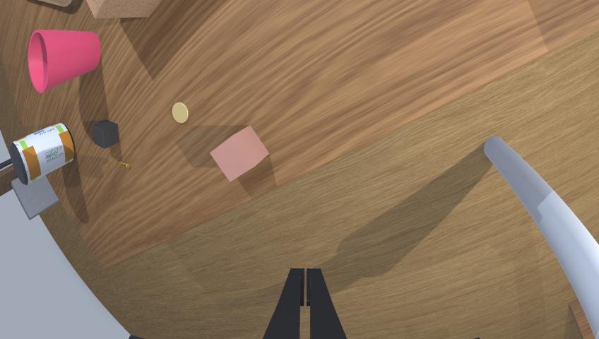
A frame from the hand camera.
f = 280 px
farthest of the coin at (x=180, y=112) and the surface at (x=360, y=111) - The coin at (x=180, y=112)
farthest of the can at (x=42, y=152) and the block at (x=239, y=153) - The can
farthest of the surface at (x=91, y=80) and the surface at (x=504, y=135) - The surface at (x=504, y=135)
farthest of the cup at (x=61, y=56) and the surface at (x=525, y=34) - The cup at (x=61, y=56)
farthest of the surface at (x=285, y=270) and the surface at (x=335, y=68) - The surface at (x=285, y=270)
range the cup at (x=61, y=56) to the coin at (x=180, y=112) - 16.7 centimetres
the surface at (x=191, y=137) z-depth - 27.9 centimetres
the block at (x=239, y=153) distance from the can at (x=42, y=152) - 36.1 centimetres
